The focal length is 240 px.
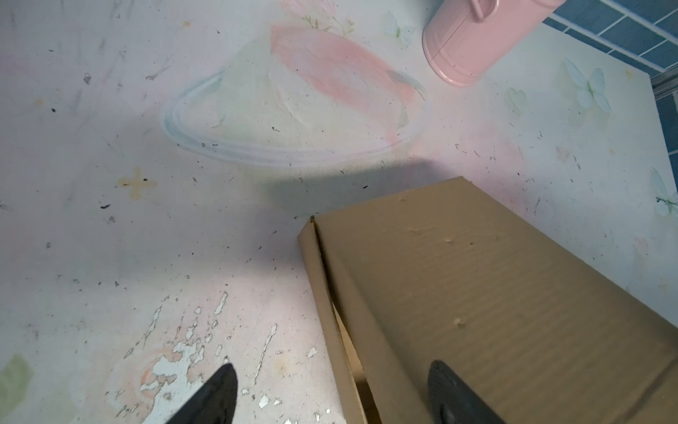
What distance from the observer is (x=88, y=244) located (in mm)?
166

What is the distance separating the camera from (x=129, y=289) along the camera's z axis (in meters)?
0.167

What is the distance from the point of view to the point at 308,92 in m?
0.257

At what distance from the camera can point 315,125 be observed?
25.1cm

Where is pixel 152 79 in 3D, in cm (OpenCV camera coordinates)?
(-15.8, -10.4, 21.0)

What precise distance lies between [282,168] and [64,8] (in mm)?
203

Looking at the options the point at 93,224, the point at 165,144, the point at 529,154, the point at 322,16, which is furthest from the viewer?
the point at 529,154

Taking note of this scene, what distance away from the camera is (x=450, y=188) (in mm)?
211

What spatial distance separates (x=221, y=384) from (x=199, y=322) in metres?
0.124

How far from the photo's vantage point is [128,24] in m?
0.214

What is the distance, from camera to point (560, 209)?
0.352m

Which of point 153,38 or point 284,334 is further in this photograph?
point 153,38

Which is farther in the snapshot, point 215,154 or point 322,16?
point 322,16

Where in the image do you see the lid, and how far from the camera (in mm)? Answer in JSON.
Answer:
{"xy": [481, 276], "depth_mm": 140}

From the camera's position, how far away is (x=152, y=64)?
0.698 feet

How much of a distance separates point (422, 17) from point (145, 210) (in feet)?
1.261

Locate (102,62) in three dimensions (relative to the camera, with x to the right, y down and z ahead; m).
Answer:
(-0.191, -0.112, 0.200)

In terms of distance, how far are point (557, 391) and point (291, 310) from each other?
16.6 centimetres
